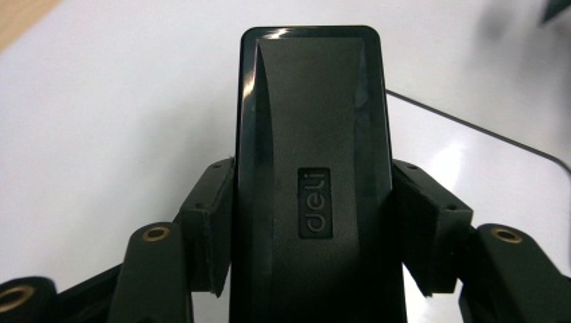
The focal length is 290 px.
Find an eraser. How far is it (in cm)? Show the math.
Location: (314, 175)
Edges: (236, 175), (390, 173)
Span in pixels = sqrt((390 - 236)^2 + (175 - 173)^2) = 154 px
Real span: about 4.3 cm
Distance from the camera = focal length * real span / span in pixels = 290 * 4.3 / 154 = 8.1 cm
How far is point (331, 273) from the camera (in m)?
0.074
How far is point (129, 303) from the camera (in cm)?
4.6
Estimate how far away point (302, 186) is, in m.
0.079
